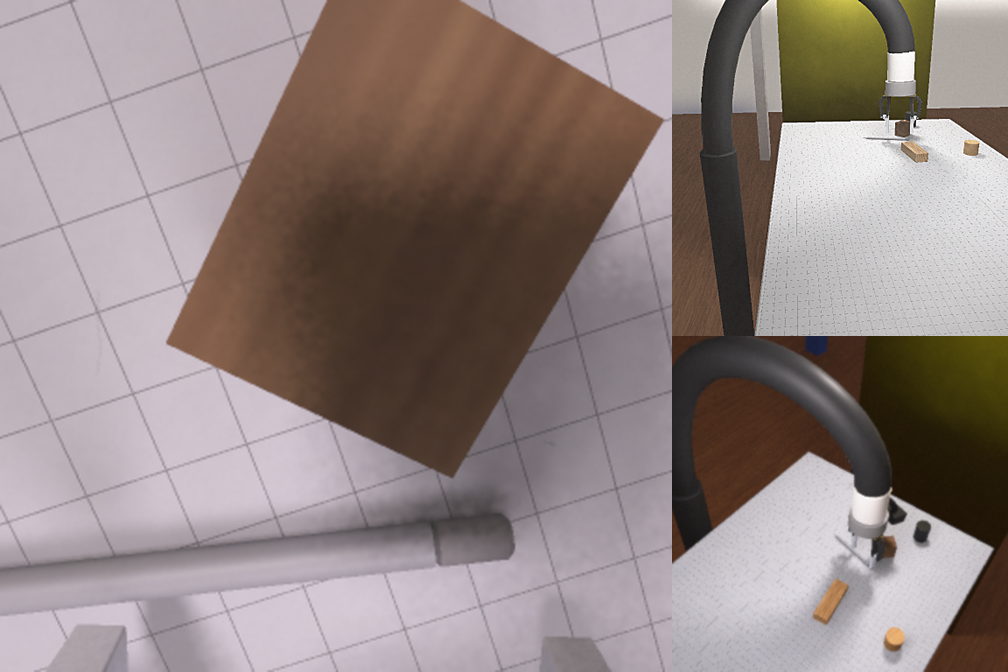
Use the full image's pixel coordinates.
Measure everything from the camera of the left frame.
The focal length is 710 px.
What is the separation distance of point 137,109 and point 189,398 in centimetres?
4.6

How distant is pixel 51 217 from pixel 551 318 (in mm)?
81

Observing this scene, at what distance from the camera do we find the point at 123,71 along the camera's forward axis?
0.347 ft

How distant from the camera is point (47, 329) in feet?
0.377

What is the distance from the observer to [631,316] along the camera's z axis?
0.380ft

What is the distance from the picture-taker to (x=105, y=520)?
12.3 centimetres

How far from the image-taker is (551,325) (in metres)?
0.116

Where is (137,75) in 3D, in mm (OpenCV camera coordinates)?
(-29, -38, 106)

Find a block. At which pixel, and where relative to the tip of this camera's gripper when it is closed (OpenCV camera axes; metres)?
(411, 223), offset (0.008, -0.059, -0.033)

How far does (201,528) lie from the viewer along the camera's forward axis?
0.124 m

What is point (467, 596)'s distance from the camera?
0.128 metres

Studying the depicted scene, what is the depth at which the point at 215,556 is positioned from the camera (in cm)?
11.9

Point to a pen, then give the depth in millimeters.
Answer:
(137, 577), 118 millimeters

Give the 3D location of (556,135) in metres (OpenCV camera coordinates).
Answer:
(0.022, -0.020, 0.070)
